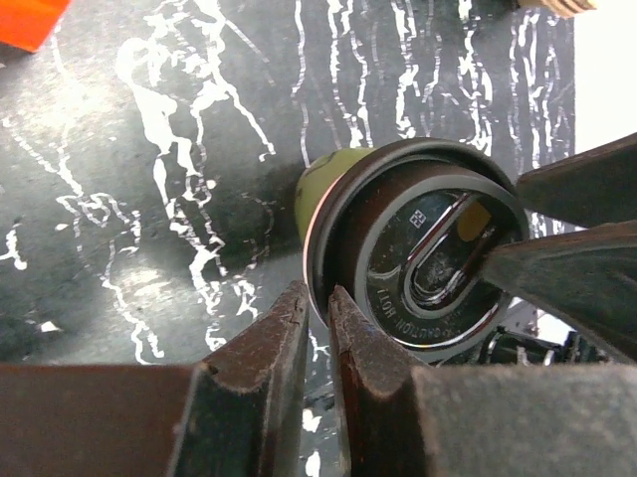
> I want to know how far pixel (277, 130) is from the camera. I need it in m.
approximately 0.250 m
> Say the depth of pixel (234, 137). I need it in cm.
approximately 23.2 cm
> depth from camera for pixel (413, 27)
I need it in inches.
approximately 12.6 in
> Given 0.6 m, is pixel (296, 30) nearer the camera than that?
yep
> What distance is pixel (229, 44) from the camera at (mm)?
approximately 226 mm
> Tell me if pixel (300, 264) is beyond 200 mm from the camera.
yep
